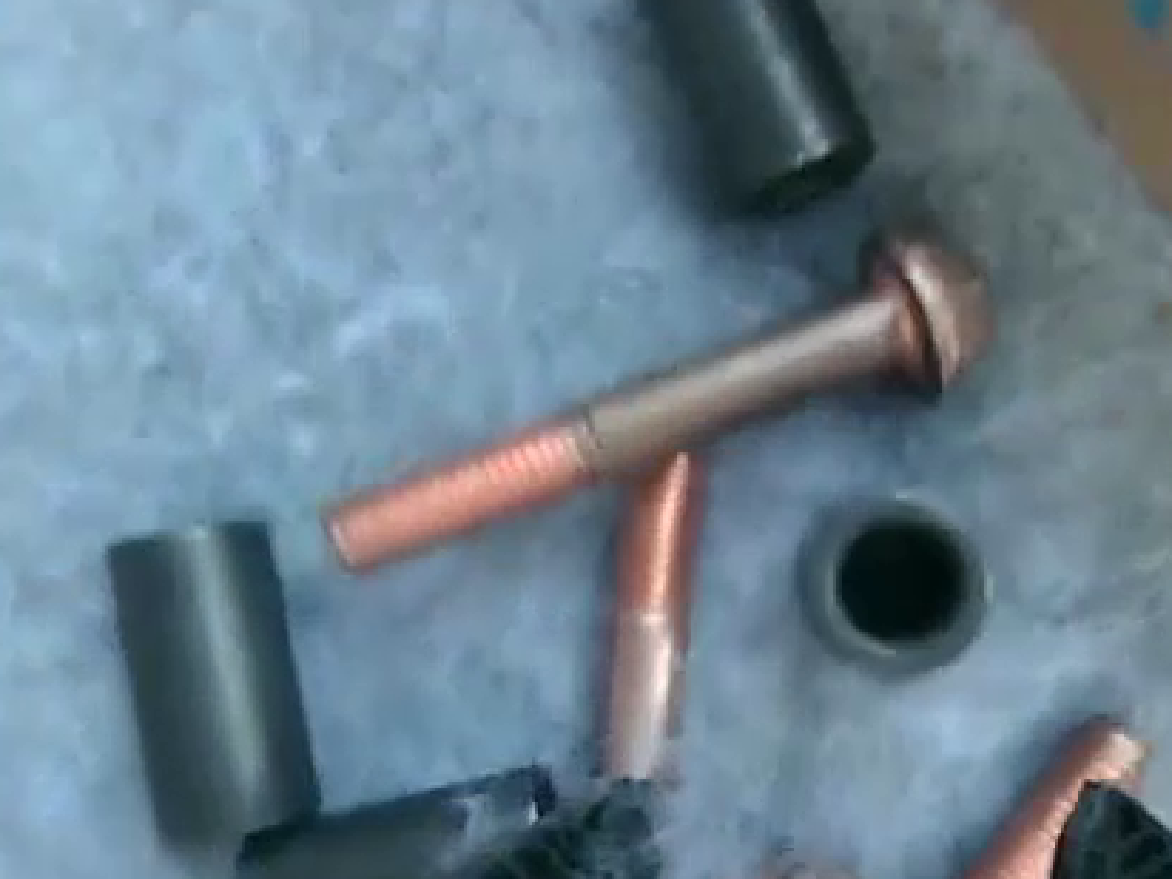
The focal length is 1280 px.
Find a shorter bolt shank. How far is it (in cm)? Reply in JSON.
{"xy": [644, 618], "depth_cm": 14.3}
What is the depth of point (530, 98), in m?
0.15
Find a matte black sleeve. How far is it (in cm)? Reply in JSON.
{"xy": [743, 21], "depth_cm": 13.6}
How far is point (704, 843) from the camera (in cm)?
15.2
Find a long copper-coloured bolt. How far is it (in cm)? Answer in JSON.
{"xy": [661, 416], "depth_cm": 13.6}
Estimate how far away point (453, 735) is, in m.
0.15
